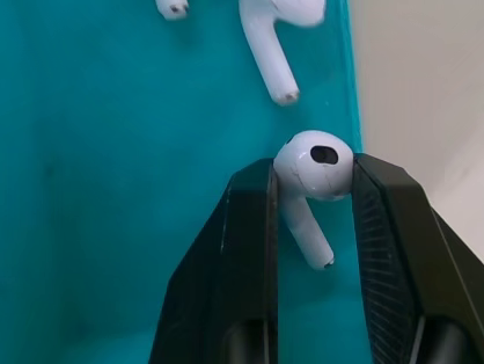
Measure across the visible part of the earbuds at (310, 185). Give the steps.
True size ≈ 3.0 cm
Opposite edges: (303, 255), (317, 130)
Size in the image = √((317 - 303)² + (255 - 130)²) = 126 px
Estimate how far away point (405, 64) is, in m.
0.121
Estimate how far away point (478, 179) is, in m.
0.128
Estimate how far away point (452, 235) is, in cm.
7.0
